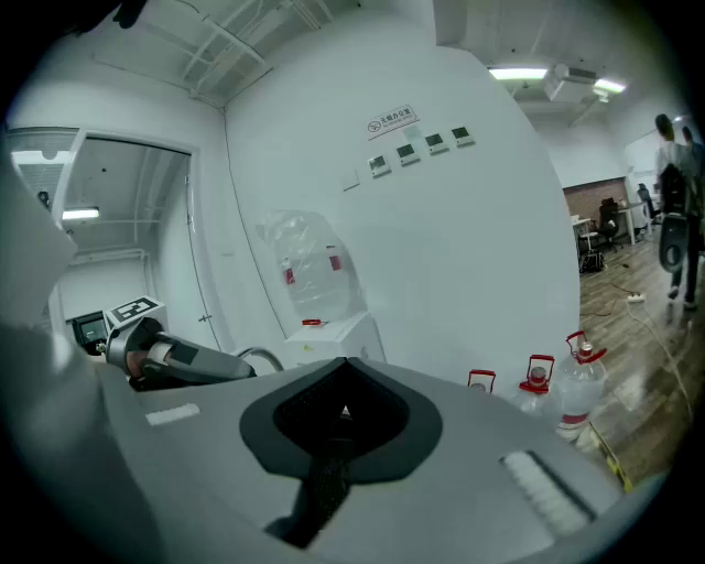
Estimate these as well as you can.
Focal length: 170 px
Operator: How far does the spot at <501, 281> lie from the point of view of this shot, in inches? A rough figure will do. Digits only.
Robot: 20
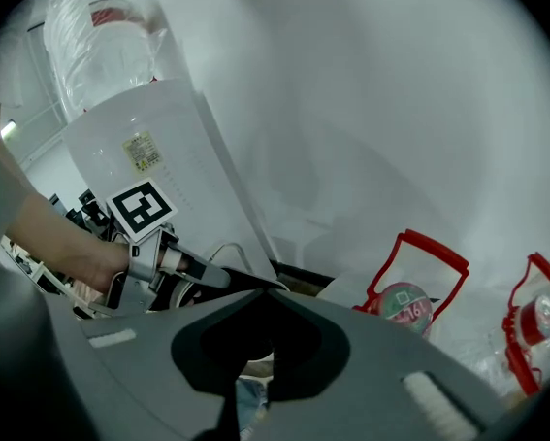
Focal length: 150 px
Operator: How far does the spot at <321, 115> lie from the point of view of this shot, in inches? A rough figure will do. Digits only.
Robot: 8
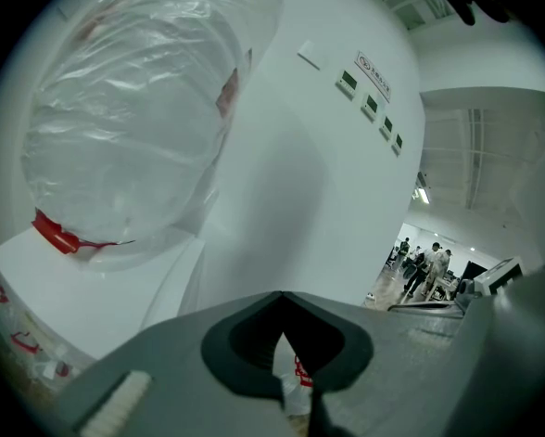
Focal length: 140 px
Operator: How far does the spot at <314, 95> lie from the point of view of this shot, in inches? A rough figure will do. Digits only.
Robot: 12
